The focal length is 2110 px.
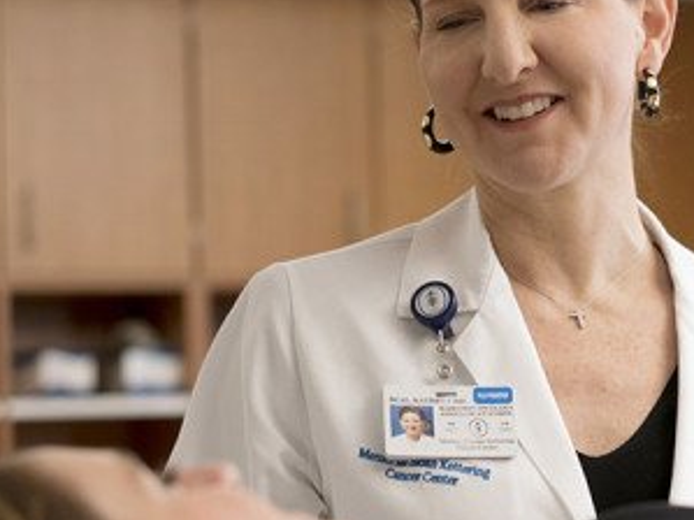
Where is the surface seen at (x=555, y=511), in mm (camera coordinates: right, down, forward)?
(201, 243, 2037)

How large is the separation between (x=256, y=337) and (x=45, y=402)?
3.33m

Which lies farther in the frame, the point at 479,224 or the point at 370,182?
the point at 370,182

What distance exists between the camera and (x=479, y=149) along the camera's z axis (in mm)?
2081

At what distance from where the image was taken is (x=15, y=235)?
546 cm

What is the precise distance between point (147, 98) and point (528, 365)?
11.8 ft

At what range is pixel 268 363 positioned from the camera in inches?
82.9

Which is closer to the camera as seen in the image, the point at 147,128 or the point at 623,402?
the point at 623,402

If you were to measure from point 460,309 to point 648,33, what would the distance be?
37cm

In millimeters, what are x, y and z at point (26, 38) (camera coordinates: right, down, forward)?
(-819, -571, 5527)

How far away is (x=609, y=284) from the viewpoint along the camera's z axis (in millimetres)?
2264

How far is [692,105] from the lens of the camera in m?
6.03

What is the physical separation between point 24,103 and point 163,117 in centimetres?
36

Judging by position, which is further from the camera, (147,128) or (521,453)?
(147,128)

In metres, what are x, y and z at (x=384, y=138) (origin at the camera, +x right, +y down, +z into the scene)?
(0.10, -0.33, 5.74)

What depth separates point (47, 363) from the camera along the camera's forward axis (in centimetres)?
540

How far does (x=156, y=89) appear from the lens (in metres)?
5.61

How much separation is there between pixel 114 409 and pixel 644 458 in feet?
11.3

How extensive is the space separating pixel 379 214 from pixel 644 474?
12.0ft

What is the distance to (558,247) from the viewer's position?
223cm

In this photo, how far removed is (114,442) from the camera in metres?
5.95
